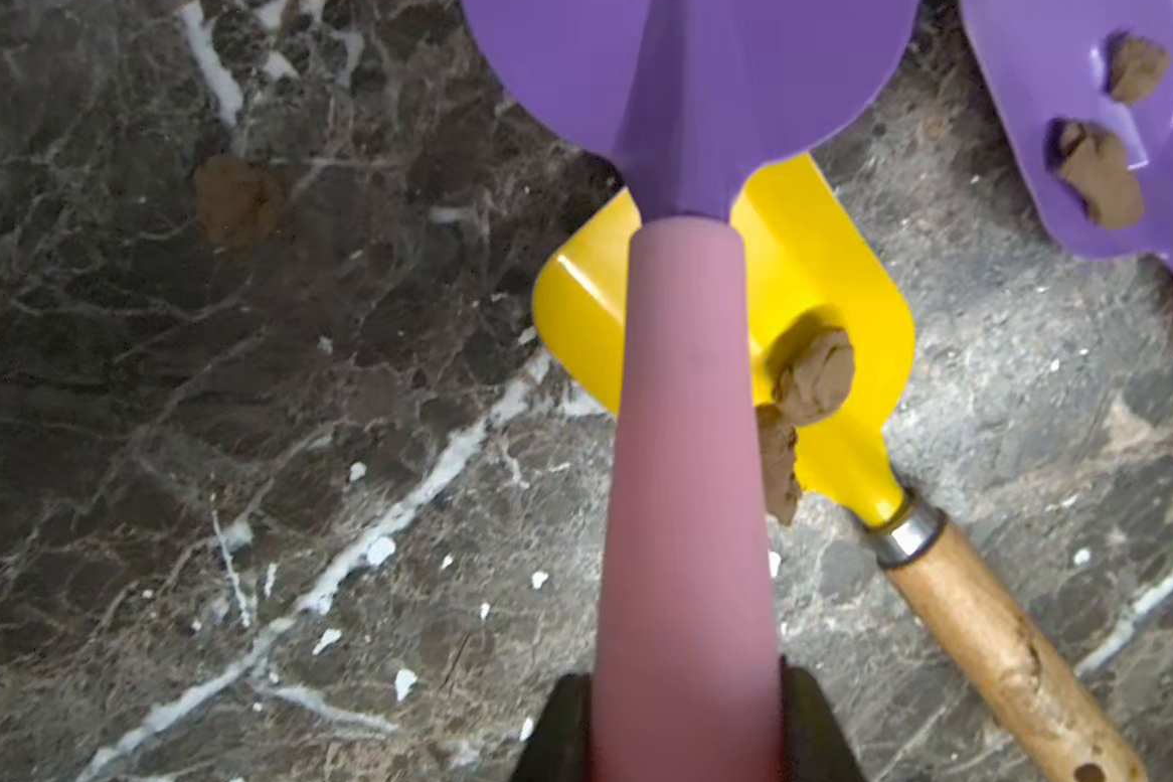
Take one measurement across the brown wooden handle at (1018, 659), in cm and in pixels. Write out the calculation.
Actual size ≈ 2.1 cm
Edge pixels: (977, 692), (1046, 638)
Apparent size = √((1046 - 977)² + (692 - 638)²) = 88 px
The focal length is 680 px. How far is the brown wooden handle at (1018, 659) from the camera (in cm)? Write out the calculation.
Depth = focal length · actual size / apparent size = 680 · 2.1 / 88 = 16.2 cm
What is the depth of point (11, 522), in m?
0.17
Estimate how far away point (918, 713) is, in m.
0.19
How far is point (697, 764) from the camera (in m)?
0.07
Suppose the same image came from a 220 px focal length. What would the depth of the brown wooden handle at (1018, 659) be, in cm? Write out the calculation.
Depth = focal length · actual size / apparent size = 220 · 2.1 / 88 = 5.2 cm
